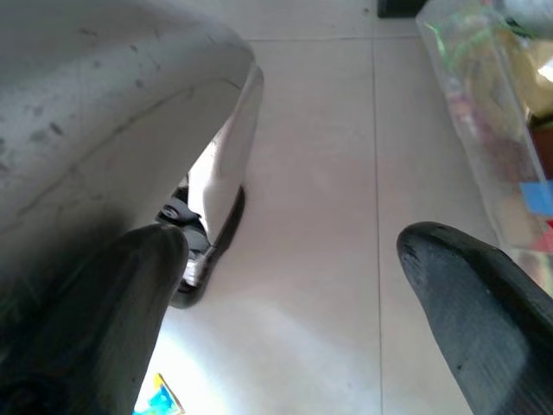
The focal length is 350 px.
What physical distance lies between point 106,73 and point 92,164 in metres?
0.020

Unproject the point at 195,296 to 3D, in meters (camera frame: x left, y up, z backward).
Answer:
(0.118, -0.137, -0.520)

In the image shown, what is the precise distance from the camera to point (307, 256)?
532 mm

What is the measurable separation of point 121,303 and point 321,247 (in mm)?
482

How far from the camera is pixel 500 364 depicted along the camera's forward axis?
0.063m

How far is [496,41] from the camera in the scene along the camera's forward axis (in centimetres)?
33.7

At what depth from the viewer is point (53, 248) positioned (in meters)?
0.066

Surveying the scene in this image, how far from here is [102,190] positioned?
0.077 meters

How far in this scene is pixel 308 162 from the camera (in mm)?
534

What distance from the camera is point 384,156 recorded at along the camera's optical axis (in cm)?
53.8

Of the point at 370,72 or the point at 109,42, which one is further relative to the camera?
the point at 370,72

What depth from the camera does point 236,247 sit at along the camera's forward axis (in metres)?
0.529

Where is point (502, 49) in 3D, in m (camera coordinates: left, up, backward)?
(-0.217, 0.147, -0.331)

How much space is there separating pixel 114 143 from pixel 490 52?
0.395 m

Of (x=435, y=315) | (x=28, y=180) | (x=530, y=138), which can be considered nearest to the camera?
(x=28, y=180)

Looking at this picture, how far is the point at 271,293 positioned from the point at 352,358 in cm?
15.9

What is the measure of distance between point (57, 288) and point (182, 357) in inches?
20.52

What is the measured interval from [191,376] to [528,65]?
570 millimetres

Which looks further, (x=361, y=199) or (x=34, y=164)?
(x=361, y=199)

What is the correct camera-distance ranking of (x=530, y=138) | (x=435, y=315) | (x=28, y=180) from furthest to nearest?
(x=530, y=138) → (x=435, y=315) → (x=28, y=180)

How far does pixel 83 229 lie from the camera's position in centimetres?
7.3

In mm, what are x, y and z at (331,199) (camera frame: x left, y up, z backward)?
(-86, 7, -535)

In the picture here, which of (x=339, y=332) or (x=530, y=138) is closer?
(x=530, y=138)
